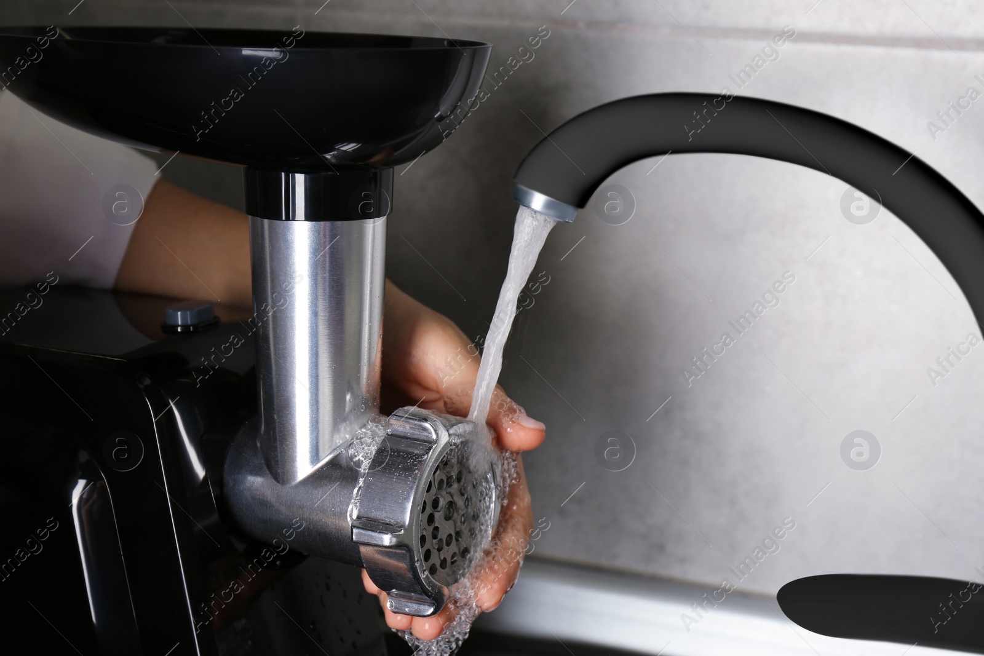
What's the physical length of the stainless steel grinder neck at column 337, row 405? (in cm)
Approximately 15.8 cm.
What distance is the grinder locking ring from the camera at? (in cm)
Approximately 35.7 cm.
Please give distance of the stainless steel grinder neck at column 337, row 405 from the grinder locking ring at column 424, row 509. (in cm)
Approximately 4.9 cm.
